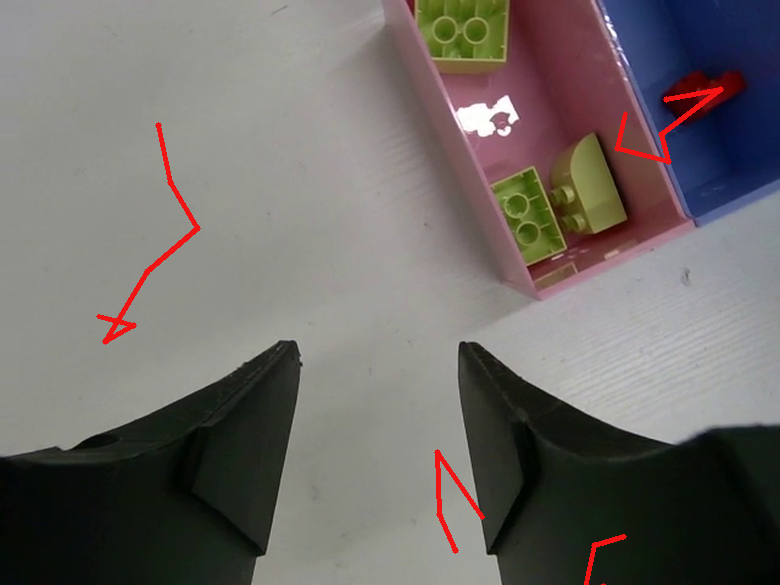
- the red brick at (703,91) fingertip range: 216 mm.
